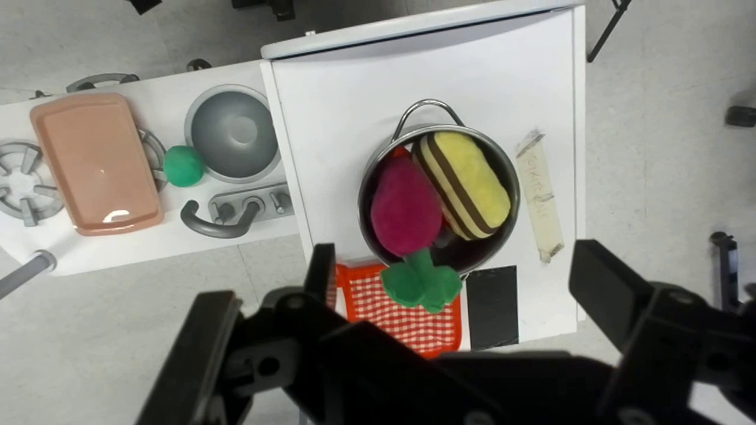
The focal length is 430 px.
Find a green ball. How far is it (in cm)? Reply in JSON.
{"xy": [182, 166], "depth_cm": 68.4}
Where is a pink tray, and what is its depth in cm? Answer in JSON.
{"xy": [100, 165], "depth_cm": 69.6}
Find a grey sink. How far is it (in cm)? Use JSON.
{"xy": [234, 130], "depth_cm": 75.7}
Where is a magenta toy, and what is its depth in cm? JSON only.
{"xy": [406, 206], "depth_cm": 29.6}
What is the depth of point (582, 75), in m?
0.348
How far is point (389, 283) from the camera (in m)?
0.280
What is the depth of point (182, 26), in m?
1.070
